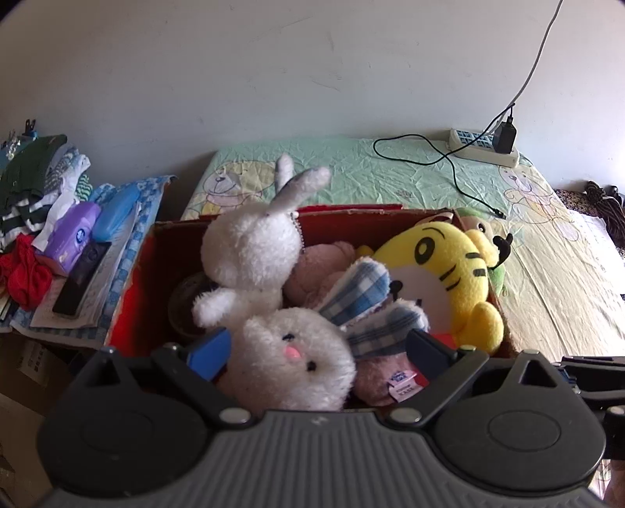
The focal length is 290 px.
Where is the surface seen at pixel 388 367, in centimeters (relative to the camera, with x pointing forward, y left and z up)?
(16.5, -4.0, -6.6)

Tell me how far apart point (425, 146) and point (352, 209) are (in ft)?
1.464

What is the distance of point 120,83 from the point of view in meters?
0.453

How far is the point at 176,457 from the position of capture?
42mm

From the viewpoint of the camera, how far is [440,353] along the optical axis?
103 mm

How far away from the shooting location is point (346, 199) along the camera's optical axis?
0.466 m

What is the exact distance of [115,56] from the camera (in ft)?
1.303

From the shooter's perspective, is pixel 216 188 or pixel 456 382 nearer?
pixel 456 382

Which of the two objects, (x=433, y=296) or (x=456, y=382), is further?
(x=433, y=296)

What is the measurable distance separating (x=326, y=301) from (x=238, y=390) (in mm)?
80

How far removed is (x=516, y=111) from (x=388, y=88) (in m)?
0.347

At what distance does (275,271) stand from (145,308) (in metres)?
0.132

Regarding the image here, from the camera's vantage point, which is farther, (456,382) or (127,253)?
(127,253)

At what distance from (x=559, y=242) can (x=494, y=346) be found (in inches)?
15.48

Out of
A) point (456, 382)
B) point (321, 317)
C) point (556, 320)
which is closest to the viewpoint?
point (456, 382)

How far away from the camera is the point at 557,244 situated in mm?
388

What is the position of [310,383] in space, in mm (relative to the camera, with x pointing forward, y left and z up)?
(148, 6, -67)

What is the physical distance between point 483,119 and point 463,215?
43.0 centimetres

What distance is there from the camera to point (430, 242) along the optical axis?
0.656ft

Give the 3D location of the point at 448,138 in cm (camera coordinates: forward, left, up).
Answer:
(61.4, -30.6, 29.3)

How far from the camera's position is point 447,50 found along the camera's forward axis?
45.2 cm

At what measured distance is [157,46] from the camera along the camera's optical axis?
16.13 inches

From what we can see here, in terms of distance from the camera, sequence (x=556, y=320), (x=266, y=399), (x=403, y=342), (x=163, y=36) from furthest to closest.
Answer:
(x=163, y=36) → (x=556, y=320) → (x=403, y=342) → (x=266, y=399)
